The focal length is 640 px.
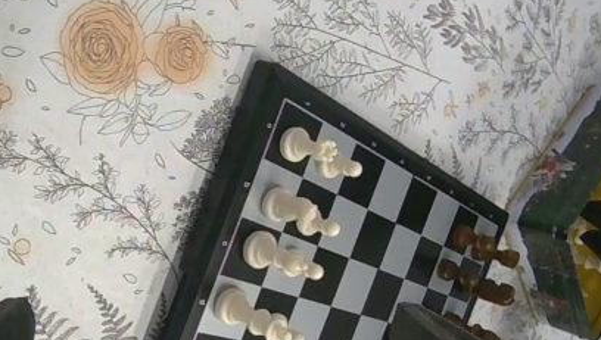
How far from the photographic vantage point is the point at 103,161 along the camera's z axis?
0.28 m

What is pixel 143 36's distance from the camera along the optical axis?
0.28m

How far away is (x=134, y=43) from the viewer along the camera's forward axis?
28.0 cm

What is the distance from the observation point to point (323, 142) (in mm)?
319

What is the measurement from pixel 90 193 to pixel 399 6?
0.22 meters

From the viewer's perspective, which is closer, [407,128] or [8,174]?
[8,174]

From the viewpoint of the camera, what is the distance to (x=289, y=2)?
33.9 centimetres

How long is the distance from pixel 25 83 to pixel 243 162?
0.367ft

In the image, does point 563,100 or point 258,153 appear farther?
point 563,100

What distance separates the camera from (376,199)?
39.6 centimetres

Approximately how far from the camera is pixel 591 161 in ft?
1.78

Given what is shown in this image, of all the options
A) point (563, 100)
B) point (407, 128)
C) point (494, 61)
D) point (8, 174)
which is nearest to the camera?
point (8, 174)

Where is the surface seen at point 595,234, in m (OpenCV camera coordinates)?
(0.255, 0.058, 0.582)

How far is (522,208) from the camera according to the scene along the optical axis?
539 millimetres

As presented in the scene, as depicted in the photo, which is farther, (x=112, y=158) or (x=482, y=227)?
(x=482, y=227)

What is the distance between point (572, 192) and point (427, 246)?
15.5 centimetres

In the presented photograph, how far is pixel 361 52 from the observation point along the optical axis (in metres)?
0.39

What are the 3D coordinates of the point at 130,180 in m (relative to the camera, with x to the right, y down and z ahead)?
(-0.080, 0.005, 0.290)

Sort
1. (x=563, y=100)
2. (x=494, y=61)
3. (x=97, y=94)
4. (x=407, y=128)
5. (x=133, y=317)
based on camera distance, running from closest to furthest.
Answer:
(x=97, y=94) → (x=133, y=317) → (x=407, y=128) → (x=494, y=61) → (x=563, y=100)

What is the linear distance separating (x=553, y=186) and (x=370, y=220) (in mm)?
216

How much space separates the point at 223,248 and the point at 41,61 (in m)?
0.12

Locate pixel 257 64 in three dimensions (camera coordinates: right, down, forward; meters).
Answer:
(-0.023, -0.053, 0.327)

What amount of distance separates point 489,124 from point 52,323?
1.165 feet
